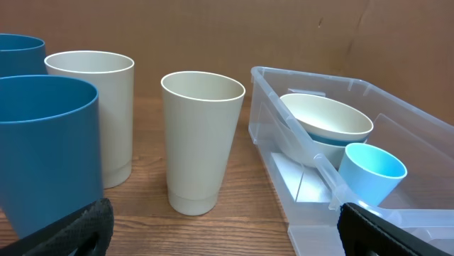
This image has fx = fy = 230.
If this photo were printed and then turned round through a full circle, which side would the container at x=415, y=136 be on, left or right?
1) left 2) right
2)
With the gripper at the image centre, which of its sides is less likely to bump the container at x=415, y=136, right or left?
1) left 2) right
1)
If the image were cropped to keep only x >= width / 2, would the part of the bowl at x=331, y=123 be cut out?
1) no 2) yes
1)
